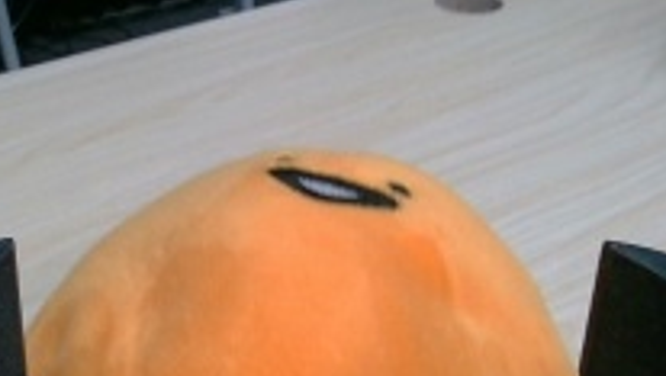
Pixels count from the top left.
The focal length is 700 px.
1. Compute the norm of the vector from point (x=439, y=101) to point (x=46, y=133). Measure in m. Format: JSON
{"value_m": 0.221}
2. Distance of point (x=91, y=171) from the lens? Measure in m. Format: JSON
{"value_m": 0.341}
3. Give me the range from the camera to point (x=249, y=139). Measure in m. Format: JSON
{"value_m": 0.370}
